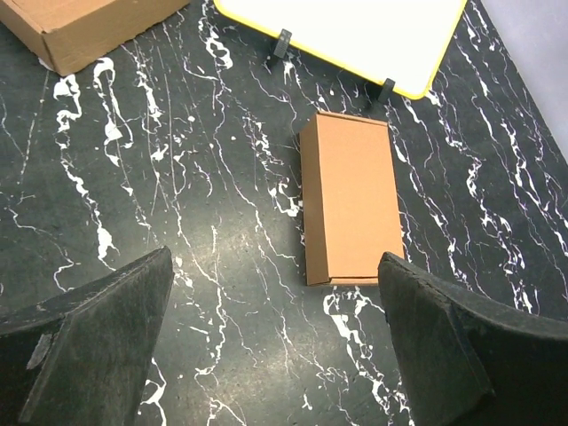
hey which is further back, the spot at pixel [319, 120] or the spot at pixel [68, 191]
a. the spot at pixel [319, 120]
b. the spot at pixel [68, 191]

a. the spot at pixel [319, 120]

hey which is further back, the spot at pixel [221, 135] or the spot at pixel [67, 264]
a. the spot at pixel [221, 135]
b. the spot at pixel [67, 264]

a. the spot at pixel [221, 135]

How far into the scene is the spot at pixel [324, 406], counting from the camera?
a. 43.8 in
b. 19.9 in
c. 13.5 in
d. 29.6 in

c. 13.5 in

